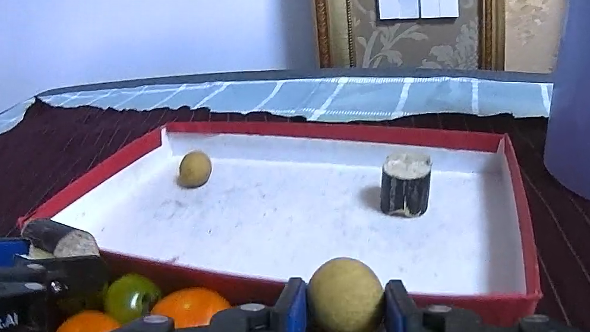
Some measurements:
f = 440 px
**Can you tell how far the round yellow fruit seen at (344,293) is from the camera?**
0.13 m

